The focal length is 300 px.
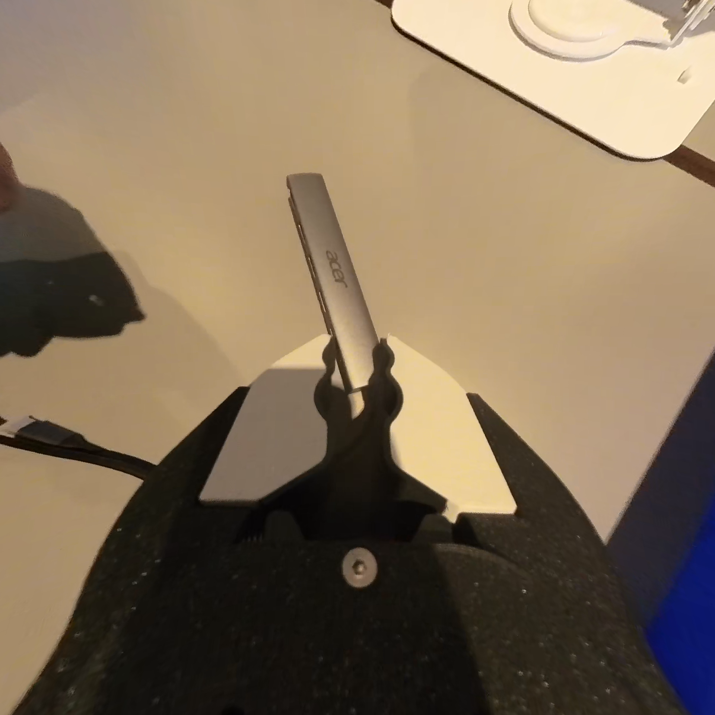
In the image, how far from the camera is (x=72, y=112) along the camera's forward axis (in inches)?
7.98

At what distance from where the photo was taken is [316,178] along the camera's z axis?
172 mm

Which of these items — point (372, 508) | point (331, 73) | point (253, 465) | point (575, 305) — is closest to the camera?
point (253, 465)

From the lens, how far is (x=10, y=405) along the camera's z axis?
0.150 meters

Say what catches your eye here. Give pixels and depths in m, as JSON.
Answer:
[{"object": "hub", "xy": [333, 267], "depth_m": 0.157}, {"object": "beige table", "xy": [503, 251], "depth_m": 0.174}]

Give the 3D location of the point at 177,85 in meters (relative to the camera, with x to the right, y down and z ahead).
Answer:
(-0.126, -0.190, 0.210)

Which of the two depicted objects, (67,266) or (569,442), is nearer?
(569,442)

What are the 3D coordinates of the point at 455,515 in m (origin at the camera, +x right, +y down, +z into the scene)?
(0.020, 0.033, 0.062)

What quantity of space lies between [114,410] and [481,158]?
257 millimetres

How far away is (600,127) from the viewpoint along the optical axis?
19.5cm

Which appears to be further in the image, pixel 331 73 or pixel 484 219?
pixel 331 73

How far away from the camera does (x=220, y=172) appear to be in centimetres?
19.0

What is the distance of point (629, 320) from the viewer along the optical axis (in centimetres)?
16.3

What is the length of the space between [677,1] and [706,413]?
310mm

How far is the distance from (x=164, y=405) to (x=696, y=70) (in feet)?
1.325

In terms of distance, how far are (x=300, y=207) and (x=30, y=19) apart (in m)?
0.284

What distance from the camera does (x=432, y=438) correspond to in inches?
2.99

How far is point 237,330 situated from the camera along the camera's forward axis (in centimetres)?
16.2
